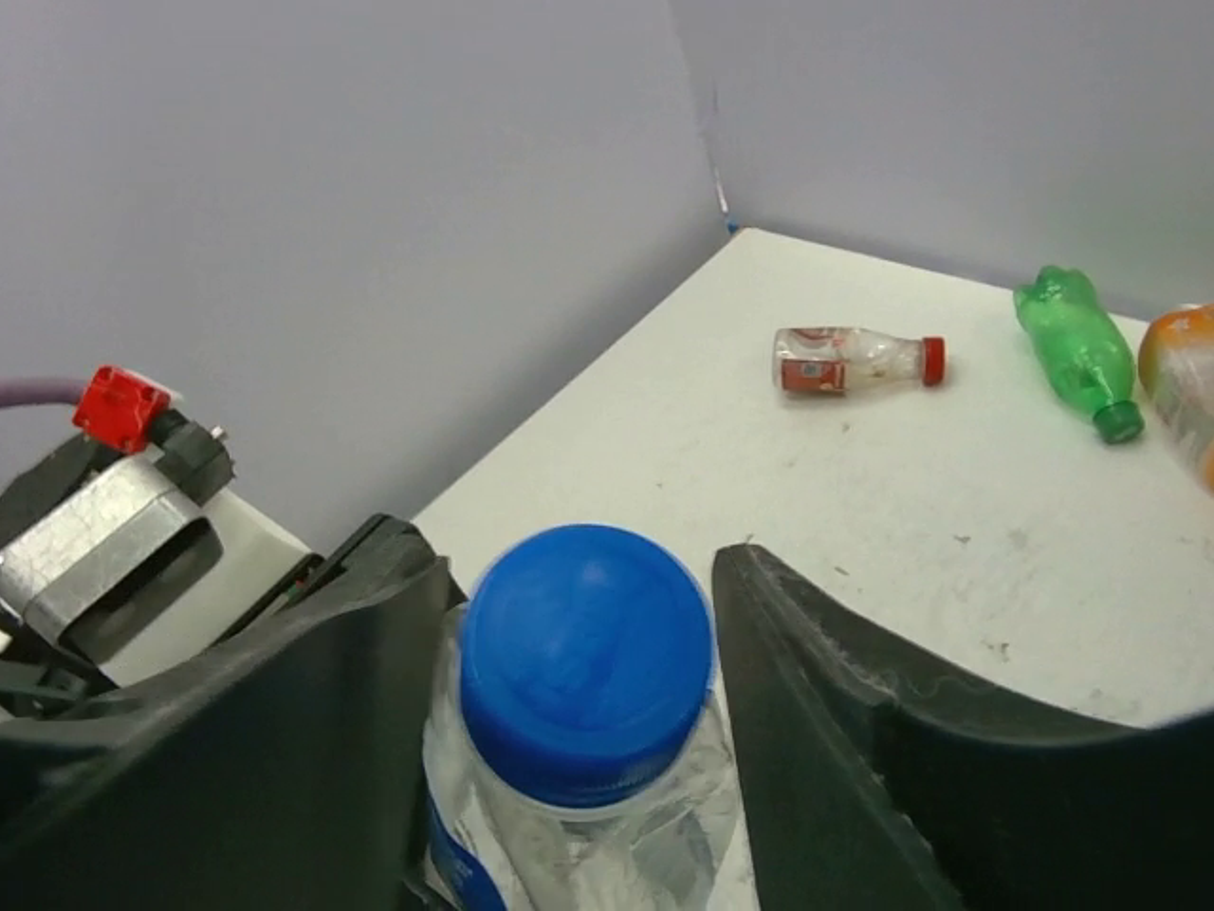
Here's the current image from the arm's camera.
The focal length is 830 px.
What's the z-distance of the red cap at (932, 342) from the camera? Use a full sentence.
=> The picture puts the red cap at (932, 342) at a depth of 71.6 centimetres.
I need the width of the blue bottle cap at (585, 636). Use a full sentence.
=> The blue bottle cap at (585, 636) has a width of 3.3 centimetres.
